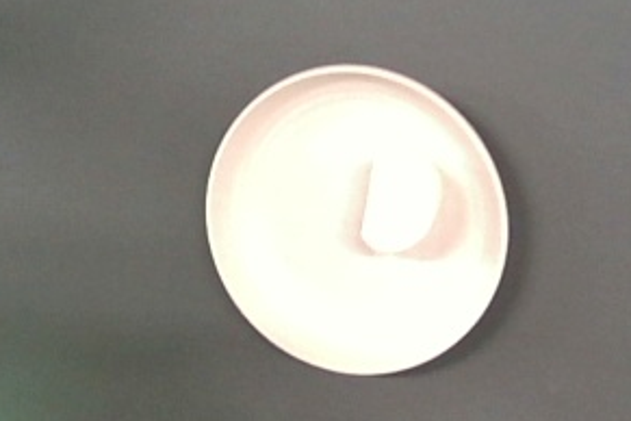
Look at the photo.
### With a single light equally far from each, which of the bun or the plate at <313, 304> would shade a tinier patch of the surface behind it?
the bun

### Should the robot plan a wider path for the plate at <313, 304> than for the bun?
yes

